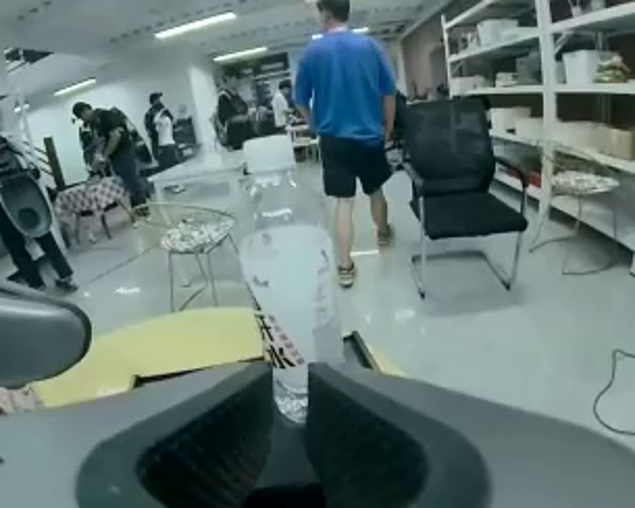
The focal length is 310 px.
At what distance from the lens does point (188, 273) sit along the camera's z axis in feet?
7.027

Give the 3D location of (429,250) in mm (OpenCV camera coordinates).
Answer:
(753, -11, 2074)

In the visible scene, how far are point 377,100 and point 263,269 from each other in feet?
5.370

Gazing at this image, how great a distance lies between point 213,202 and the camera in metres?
1.866

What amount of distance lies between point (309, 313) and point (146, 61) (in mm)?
5509

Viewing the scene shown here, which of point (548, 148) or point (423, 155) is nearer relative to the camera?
point (423, 155)

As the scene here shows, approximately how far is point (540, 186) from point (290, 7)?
13.860 feet

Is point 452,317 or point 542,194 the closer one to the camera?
point 452,317

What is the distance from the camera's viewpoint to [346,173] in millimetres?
1748

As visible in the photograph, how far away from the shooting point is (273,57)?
13.934ft

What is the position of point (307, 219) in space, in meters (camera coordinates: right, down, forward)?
(-0.006, -0.020, 0.186)

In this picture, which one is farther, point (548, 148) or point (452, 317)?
point (548, 148)

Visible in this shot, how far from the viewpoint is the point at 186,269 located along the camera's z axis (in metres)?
2.154

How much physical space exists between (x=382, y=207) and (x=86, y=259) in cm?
277.7

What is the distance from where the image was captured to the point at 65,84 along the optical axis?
3.975 meters

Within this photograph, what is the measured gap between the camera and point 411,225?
2.475 m

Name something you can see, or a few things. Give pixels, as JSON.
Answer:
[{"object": "clear bottle", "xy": [290, 282]}]

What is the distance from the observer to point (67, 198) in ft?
9.310
